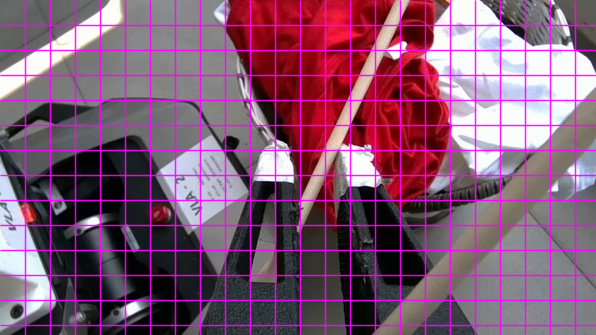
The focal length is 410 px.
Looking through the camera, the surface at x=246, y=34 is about 0.495 m away.
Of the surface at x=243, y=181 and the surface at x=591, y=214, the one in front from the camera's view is the surface at x=243, y=181.
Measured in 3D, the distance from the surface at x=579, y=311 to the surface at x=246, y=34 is 0.672 m.
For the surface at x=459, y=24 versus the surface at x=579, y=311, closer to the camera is the surface at x=459, y=24.
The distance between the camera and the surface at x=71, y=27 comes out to 1.014 m.
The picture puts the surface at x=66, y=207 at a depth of 0.626 m.
